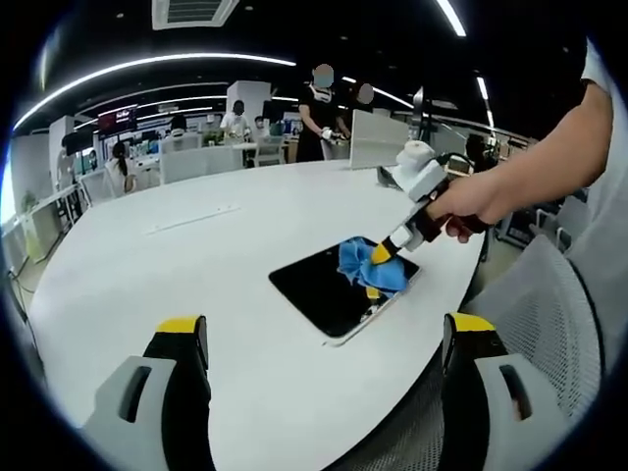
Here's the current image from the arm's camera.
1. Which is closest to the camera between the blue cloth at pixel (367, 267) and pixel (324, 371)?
pixel (324, 371)
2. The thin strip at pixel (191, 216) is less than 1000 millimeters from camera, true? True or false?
true
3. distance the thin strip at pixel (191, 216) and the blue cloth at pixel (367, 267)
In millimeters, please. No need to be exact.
~601 millimeters
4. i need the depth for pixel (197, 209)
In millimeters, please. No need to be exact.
~667 millimeters
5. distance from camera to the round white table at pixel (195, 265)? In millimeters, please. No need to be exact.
~364 millimeters
